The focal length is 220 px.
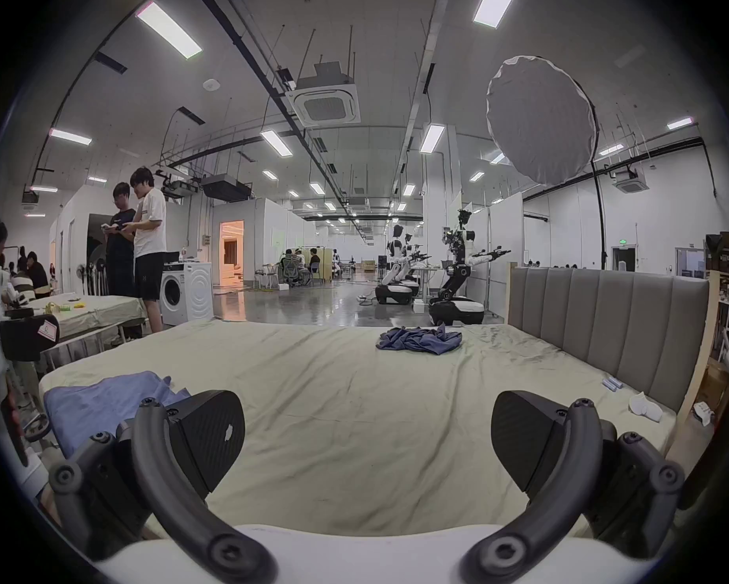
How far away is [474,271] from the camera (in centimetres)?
395.2

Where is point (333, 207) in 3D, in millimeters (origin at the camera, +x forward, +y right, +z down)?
(8341, -1235, -3295)

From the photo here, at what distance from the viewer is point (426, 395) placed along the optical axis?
1.780 feet

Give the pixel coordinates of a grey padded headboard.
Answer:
(602,324)

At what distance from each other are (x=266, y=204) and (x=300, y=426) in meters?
8.055

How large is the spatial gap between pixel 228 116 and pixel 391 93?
15.318 ft

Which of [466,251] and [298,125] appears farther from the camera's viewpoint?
[298,125]

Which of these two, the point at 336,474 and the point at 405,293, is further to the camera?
the point at 405,293

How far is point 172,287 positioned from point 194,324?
6.557 feet

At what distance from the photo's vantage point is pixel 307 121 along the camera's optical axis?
305.9 cm

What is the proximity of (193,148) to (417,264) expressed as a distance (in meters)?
8.547

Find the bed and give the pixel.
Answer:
(352,411)

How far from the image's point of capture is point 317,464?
1.010 feet

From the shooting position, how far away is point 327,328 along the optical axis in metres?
1.158

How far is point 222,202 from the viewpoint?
6.845 m

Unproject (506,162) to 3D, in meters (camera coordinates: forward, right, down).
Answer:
(6.576, 5.489, -4.982)

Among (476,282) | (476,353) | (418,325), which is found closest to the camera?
(476,353)

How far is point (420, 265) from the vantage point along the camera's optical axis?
13.764 feet

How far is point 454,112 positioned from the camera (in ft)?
15.497
